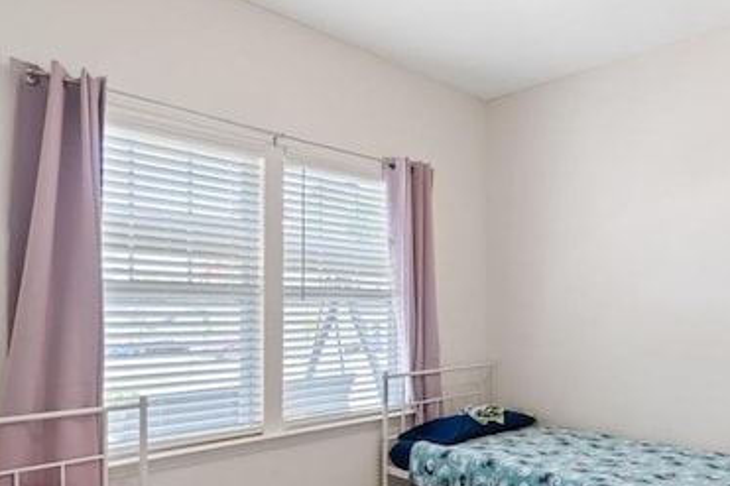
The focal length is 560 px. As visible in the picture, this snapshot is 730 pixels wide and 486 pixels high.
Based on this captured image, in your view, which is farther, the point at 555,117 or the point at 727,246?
the point at 555,117

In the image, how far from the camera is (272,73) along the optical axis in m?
3.14

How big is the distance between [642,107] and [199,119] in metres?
2.43

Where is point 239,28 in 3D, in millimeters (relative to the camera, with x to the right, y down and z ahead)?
(-584, -1033, 3047)

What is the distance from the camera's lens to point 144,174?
271 cm

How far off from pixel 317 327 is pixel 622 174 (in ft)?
6.67

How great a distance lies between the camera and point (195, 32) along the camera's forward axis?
2.91 meters

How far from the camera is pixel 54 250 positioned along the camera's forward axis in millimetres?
2369

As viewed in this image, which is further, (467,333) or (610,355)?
(467,333)

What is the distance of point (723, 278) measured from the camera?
2.75 m

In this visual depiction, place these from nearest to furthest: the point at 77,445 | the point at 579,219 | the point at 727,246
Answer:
the point at 77,445
the point at 727,246
the point at 579,219

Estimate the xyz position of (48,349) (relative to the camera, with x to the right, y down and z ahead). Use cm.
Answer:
(-117, 42, 231)

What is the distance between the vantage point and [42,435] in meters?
2.26

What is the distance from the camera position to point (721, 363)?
270 cm

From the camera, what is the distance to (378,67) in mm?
3577

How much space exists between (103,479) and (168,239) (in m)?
1.04

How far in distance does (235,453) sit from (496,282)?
2112mm

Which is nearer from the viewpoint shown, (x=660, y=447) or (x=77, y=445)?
(x=77, y=445)

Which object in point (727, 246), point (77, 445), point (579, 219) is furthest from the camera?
point (579, 219)

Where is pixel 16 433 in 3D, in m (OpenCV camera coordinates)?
(-1.24, 0.71, 2.20)

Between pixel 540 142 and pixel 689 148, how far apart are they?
1.03 metres

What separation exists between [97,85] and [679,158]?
2862mm

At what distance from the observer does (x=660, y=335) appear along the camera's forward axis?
297cm
